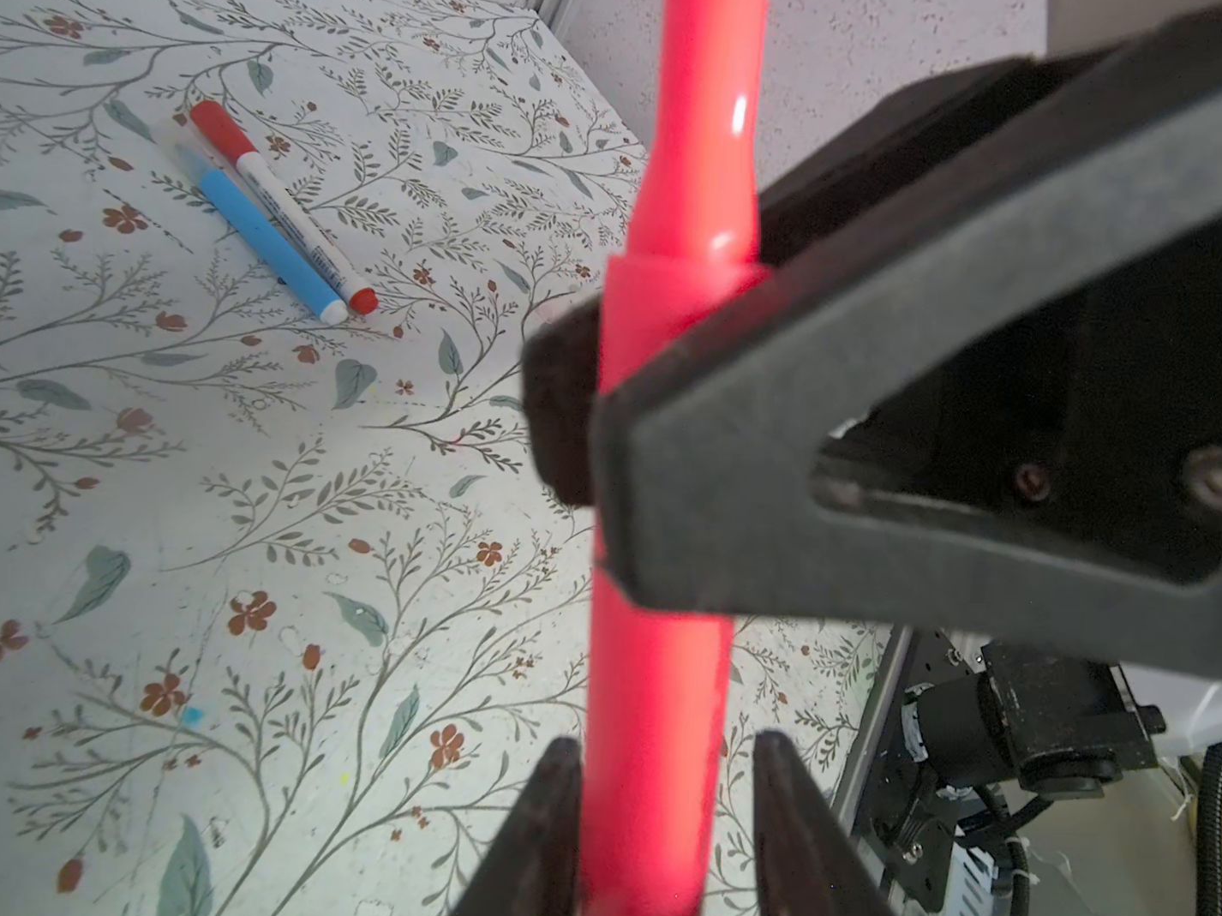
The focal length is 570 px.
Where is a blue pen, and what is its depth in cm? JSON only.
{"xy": [212, 181], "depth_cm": 31.2}
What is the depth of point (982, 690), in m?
0.39
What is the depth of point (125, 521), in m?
0.23
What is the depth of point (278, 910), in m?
0.20
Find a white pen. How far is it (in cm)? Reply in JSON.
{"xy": [212, 121], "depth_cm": 32.8}
